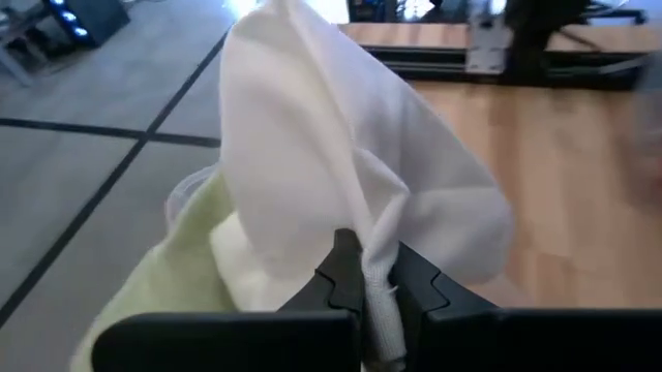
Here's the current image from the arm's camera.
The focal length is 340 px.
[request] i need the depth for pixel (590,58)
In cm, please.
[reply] That's 51.3 cm.
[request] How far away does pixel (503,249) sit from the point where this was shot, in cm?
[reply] Around 15.3 cm.
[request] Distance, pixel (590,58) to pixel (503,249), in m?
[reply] About 0.533 m, straight-line.
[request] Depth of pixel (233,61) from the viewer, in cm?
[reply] It's roughly 13.9 cm from the lens.
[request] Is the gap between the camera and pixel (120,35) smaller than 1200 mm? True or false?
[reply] false
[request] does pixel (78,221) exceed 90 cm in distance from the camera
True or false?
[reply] true
